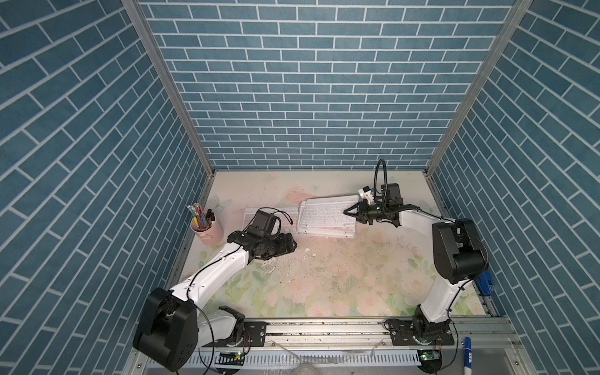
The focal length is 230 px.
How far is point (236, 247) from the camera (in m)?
0.568
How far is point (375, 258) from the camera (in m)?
0.931
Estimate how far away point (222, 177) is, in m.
1.218
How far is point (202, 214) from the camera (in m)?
0.883
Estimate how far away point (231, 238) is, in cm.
59.8
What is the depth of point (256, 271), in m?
0.889
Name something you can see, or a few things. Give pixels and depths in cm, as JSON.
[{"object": "coloured pens bundle", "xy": [203, 222], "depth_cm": 88.9}]
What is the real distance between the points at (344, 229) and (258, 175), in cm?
54.5
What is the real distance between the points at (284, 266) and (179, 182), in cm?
57.4
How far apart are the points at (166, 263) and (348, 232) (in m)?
0.737
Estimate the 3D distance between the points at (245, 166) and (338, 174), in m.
0.510
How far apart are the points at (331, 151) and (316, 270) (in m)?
0.588
